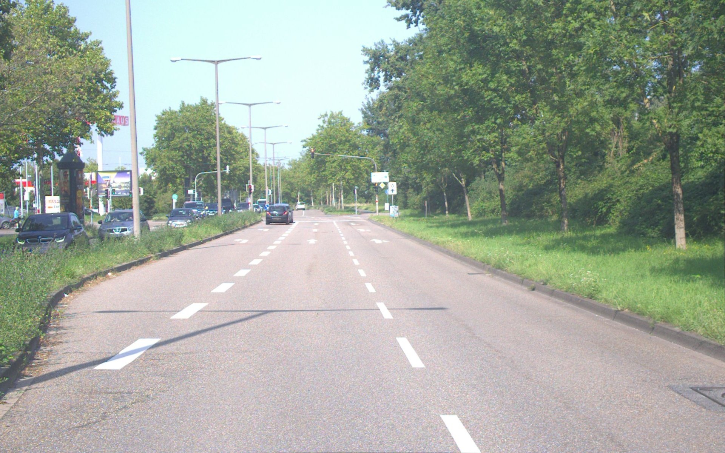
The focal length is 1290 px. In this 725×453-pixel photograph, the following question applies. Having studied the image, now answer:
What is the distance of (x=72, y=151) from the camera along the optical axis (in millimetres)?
72872

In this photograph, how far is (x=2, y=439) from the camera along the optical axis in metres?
8.62

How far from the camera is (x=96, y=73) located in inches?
2681

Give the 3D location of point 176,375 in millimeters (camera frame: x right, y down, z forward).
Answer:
(-1706, 1419, 12010)

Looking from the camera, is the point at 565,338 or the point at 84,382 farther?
the point at 565,338

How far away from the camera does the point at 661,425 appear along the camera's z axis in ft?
29.8

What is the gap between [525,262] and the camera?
29681 mm

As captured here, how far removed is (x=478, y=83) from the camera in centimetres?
4314

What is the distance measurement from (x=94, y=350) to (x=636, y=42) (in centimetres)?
1693

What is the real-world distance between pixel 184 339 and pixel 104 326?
2.19 m

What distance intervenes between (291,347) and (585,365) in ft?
11.4

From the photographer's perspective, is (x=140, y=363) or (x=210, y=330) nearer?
(x=140, y=363)

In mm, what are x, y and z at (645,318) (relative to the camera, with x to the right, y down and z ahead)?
(3699, 1248, 16795)

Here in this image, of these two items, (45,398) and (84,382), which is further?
(84,382)

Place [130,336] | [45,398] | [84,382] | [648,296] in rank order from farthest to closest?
1. [648,296]
2. [130,336]
3. [84,382]
4. [45,398]

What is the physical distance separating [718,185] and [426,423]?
29.1m

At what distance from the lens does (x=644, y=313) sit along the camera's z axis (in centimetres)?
1713

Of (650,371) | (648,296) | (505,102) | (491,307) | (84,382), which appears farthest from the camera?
(505,102)

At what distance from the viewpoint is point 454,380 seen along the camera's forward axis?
37.9ft

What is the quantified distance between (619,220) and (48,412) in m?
40.5

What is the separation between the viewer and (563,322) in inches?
707

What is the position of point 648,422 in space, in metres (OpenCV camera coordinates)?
(2.10, 1.45, 9.38)

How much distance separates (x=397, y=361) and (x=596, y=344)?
3169 millimetres
